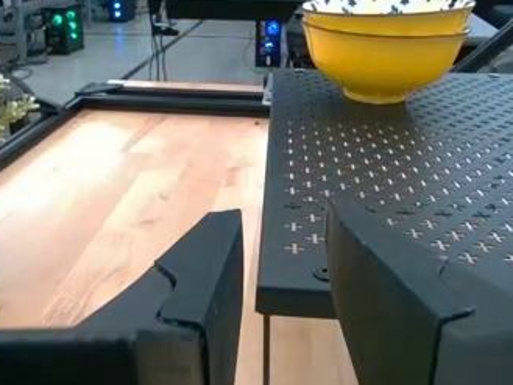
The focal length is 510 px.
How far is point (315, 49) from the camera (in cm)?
39.4
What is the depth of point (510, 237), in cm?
20.7
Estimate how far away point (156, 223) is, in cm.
47.0
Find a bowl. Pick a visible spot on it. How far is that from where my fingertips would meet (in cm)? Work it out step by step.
Where the fingertips would meet: pixel (278, 216), depth ≈ 11.0 cm
Bowl: pixel (381, 67), depth ≈ 36.4 cm
Forward = object depth - fingertip depth = 36.4 - 11.0 = 25.4 cm
Right of the fingertips ≈ 9.7 cm
Down from the fingertips ≈ -6.3 cm
Distance = √(forward² + right² + down²) = √(25.4² + 9.7² + (-6.3)²) = 27.9 cm
